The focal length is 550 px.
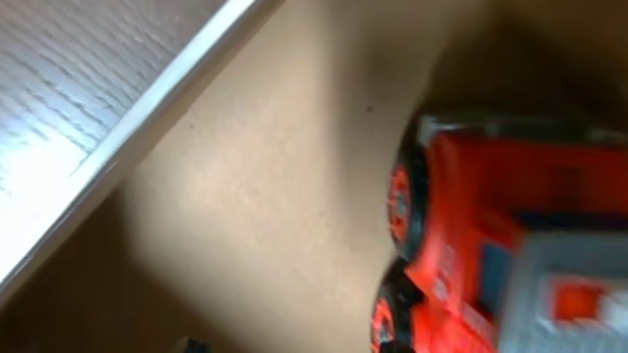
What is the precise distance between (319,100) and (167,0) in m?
0.05

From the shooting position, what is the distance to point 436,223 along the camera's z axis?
0.480ft

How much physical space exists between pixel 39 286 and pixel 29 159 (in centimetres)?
4.2

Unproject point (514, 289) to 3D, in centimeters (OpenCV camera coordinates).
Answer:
(4.2, 2.4, 11.6)

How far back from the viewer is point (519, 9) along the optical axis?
0.550 ft

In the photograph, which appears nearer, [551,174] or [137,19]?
[551,174]

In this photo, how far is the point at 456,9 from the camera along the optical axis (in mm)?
166

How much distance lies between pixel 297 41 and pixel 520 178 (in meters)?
0.07

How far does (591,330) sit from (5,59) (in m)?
0.17

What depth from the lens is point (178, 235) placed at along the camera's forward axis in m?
0.17

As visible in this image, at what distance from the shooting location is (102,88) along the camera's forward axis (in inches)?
6.37

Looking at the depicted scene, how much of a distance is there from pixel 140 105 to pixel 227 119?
1.03 inches

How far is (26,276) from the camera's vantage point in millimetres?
174

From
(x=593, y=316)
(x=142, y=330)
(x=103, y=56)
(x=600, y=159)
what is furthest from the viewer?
(x=142, y=330)

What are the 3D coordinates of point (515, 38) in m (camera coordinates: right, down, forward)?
(0.061, -0.042, 0.169)

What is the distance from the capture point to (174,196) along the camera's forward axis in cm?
17.1

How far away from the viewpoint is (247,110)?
167mm

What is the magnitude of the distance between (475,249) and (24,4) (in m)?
0.14

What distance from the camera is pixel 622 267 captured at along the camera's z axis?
4.59 inches

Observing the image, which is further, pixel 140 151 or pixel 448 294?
pixel 140 151

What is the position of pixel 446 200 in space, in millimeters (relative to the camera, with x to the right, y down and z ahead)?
(34, 6, 142)

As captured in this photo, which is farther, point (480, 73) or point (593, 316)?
point (480, 73)

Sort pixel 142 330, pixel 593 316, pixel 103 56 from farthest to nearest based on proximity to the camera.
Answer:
pixel 142 330
pixel 103 56
pixel 593 316
